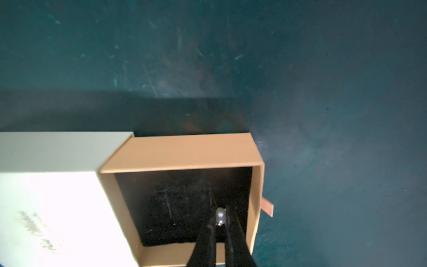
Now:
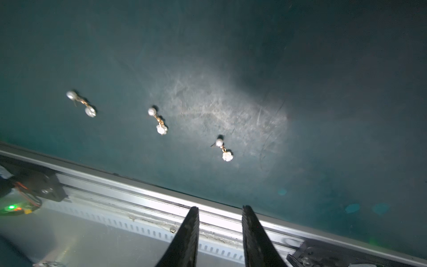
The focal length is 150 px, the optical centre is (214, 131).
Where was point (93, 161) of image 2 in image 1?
out of view
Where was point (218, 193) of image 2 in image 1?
out of view
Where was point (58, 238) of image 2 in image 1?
out of view
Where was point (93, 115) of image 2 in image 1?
out of view
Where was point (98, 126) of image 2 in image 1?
out of view
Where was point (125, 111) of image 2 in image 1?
out of view
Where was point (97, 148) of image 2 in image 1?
out of view
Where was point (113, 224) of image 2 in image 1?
out of view
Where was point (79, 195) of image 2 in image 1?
out of view
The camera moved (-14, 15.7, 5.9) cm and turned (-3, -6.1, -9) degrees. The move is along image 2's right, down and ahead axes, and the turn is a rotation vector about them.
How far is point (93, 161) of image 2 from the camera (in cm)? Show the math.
Same point in image 1: out of view, so can't triangulate
Depth ≈ 21.7 cm
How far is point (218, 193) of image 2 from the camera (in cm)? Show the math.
Same point in image 1: out of view, so can't triangulate
Depth ≈ 20.8 cm
